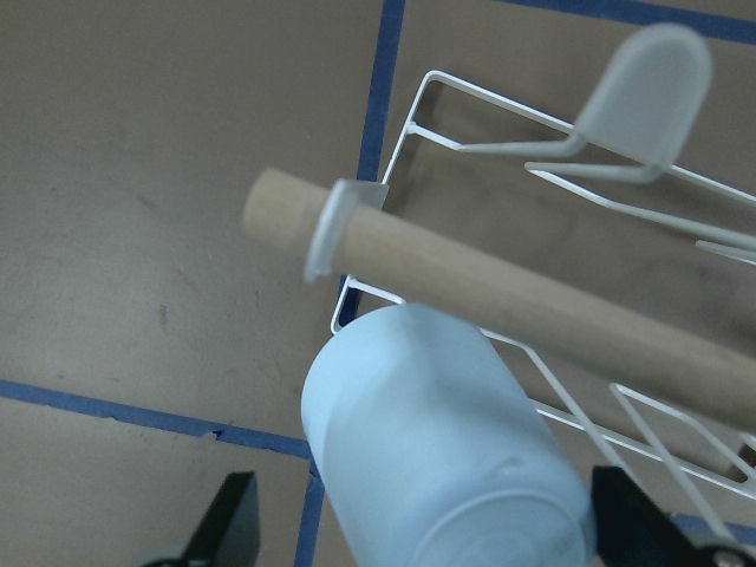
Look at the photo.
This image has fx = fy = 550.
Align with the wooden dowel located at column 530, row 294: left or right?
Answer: Should be right.
